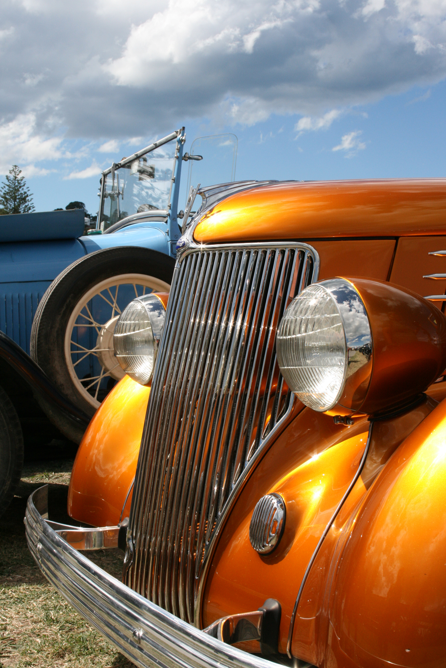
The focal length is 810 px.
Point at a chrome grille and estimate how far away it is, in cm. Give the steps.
Position in the image: (208, 407)
Endpoints: (154, 602), (258, 244)
Apparent span = √((258 − 154)² + (602 − 244)²) = 373 px
Physical span ≈ 78.9 cm
Distance = focal length × physical span / apparent span = 810 × 78.9 / 373 = 171.3 cm
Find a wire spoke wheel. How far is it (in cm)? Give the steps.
Position in the image: (92, 320)
Endpoints: (58, 426), (130, 246)
Apparent span = √((130 − 58)² + (426 − 246)²) = 194 px
Physical span ≈ 73.7 cm
Distance = focal length × physical span / apparent span = 810 × 73.7 / 194 = 307.7 cm
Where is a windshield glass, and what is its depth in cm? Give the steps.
Position in the image: (138, 185)
Endpoints: (100, 221), (175, 145)
Apparent span = √((175 − 100)² + (221 − 145)²) = 107 px
Physical span ≈ 51.7 cm
Distance = focal length × physical span / apparent span = 810 × 51.7 / 107 = 391.4 cm
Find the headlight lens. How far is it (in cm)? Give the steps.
Position in the image: (324, 344)
Endpoints: (319, 409), (331, 280)
Apparent span = √((331 − 319)² + (409 − 280)²) = 130 px
Physical span ≈ 24.6 cm
Distance = focal length × physical span / apparent span = 810 × 24.6 / 130 = 153.3 cm
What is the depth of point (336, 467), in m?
1.564
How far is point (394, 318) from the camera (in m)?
1.514
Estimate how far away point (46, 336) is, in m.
2.941
